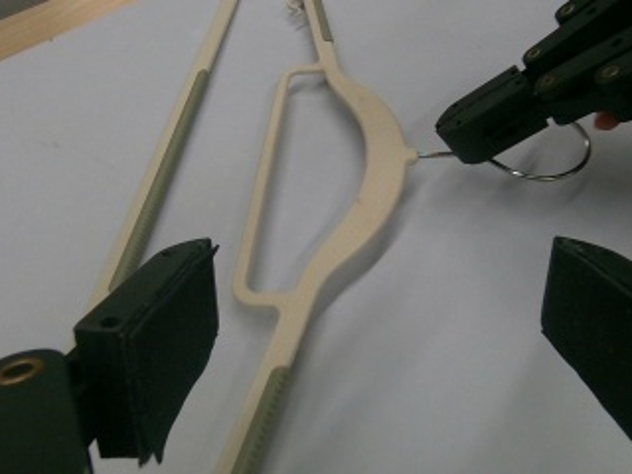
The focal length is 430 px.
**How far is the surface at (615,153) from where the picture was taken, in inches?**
8.8 in

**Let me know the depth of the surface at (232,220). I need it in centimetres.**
20.5 cm

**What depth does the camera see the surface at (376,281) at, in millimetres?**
184 mm

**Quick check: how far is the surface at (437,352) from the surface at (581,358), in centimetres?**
8.4 cm

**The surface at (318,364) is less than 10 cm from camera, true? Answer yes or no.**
No

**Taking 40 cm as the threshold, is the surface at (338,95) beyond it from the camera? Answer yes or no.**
No

